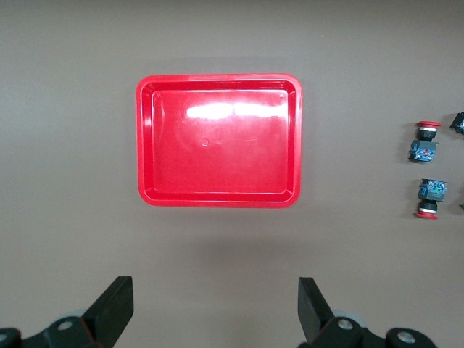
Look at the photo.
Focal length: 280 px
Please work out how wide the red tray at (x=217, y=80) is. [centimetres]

Just about 33.1 centimeters.

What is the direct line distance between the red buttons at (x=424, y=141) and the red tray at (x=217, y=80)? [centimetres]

Close to 42.2 centimeters.

